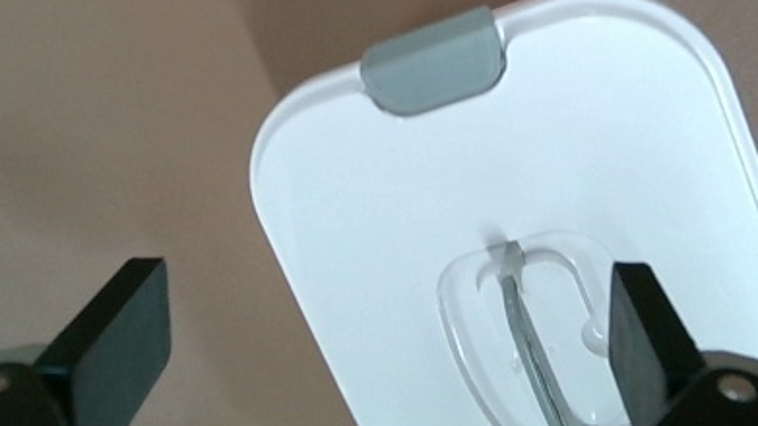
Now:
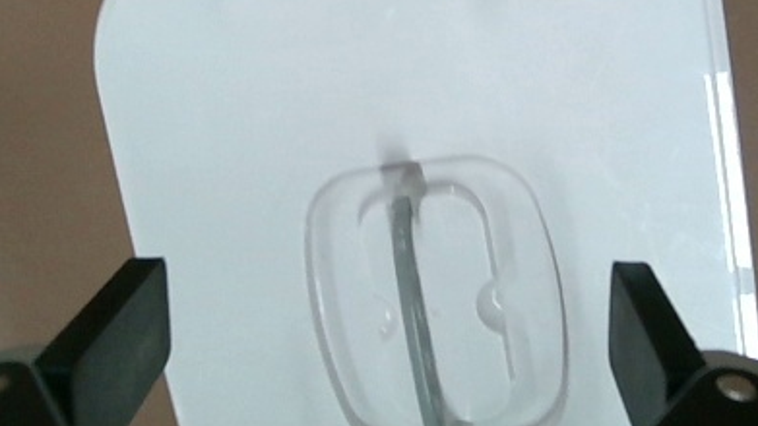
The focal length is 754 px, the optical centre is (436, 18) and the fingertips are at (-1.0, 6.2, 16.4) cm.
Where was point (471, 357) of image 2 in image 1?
[586, 377]
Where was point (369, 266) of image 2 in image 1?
[492, 321]
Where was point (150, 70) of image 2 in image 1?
[297, 205]
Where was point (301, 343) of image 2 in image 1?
[452, 383]
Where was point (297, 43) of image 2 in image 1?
[403, 169]
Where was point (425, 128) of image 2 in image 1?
[515, 215]
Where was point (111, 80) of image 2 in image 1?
[270, 217]
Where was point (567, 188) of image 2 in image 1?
[634, 243]
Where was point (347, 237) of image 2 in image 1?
[472, 302]
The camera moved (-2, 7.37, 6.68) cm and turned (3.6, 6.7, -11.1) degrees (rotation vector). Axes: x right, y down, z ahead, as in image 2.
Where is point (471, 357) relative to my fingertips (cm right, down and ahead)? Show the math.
Same point in image 1: (586, 377)
Lens distortion: small
Without the rotation = (586, 377) rotated by (-3.6, -6.7, 11.1) degrees = (422, 447)
Parallax in y = 447 - 357 = 90 px
Pixels from centre = 447 - 18 = 429 px
Depth = (focal length * move down - pixels from centre * move ahead) / parallax = (754 * 7.37 - 429 * 6.68) / 90 = (5556.98 - 2865.72) / 90 = 2691.26 / 90 = 29.9 cm
Right of the camera ~ 1.4 cm
Down from the camera ~ 13.6 cm
Offset = (right, down, depth) - fingertips = (1.4, 13.6, 29.9) - (-1.0, 6.2, 16.4) = (2.4, 7.4, 13.5) cm
Would the fingertips close on that exact spot? no
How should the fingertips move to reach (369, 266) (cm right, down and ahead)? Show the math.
Same point in image 1: (492, 321)
Lens distortion: small
Without the rotation = (492, 321) rotated by (-3.6, -6.7, 11.1) degrees = (339, 375)
Parallax in y = 375 - 266 = 109 px
Pixels from centre = 375 - 18 = 357 px
Depth = (focal length * move down - pixels from centre * move ahead) / parallax = (754 * 7.37 - 357 * 6.68) / 109 = (5556.98 - 2384.76) / 109 = 3172.22 / 109 = 29.1 cm
Right of the camera = (x - centre x) * depth / focal length = (369 - 436) * 29.1 / 754 = -2.6 cm
Down from the camera = (y - centre y) * depth / focal length = (266 - 18) * 29.1 / 754 = 9.6 cm
Offset = (right, down, depth) - fingertips = (-2.6, 9.6, 29.1) - (-1.0, 6.2, 16.4) = (-1.6, 3.4, 12.7) cm
Would the fingertips close on that exact spot? no
